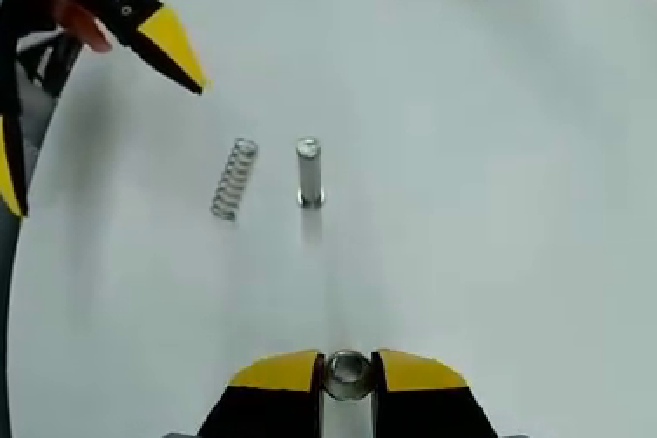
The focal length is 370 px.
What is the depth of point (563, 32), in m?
0.339
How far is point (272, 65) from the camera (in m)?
0.280
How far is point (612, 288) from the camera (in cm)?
20.5
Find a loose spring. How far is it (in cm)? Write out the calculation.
Location: (234, 178)
Edge pixels: (220, 219), (247, 139)
Size in the image = √((247 − 220)² + (219 − 139)²) = 84 px
True size ≈ 5.3 cm
Depth = focal length × true size / size in the image = 370 × 5.3 / 84 = 23.3 cm
